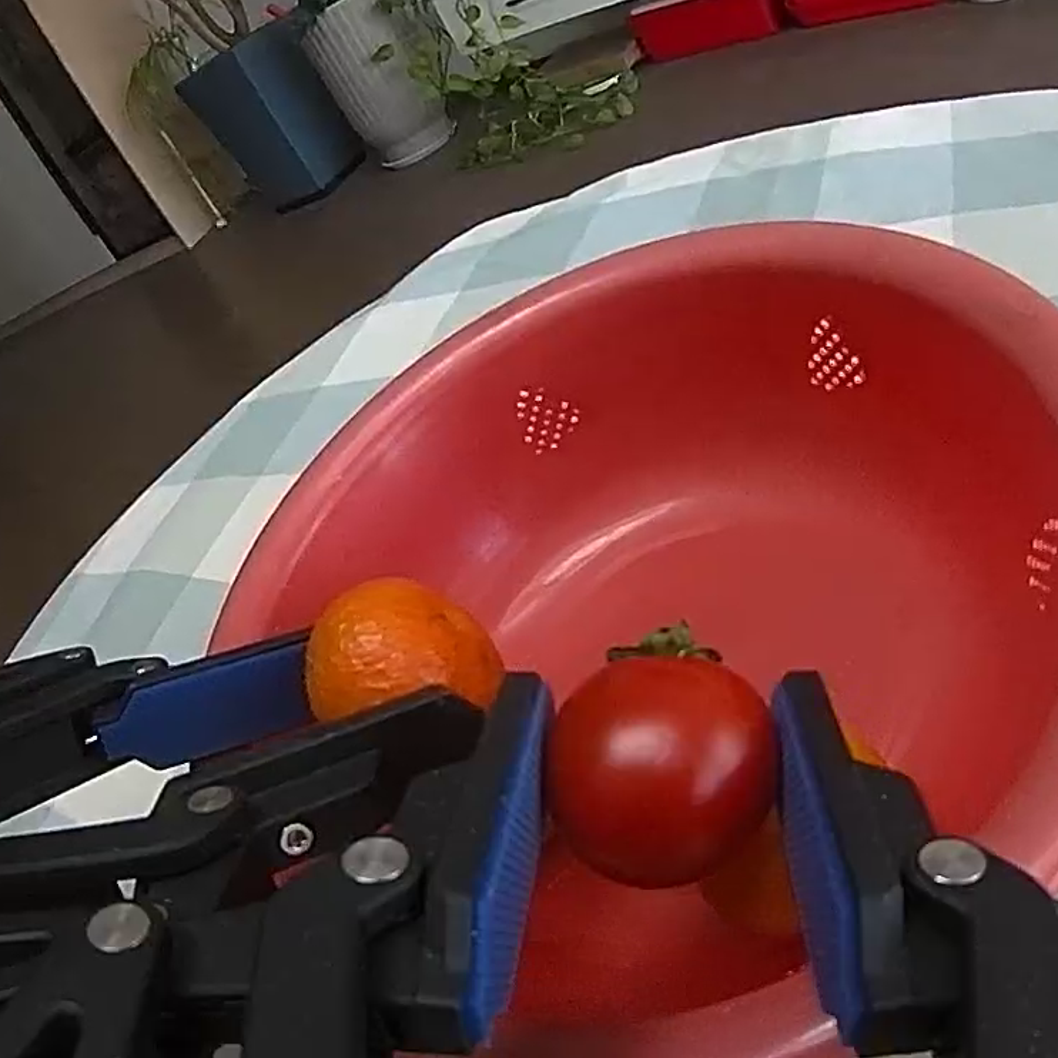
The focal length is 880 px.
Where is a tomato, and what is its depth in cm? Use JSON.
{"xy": [658, 757], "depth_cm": 10.3}
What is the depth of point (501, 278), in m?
0.375
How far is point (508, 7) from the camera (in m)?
1.824
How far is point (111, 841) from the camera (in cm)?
8.9
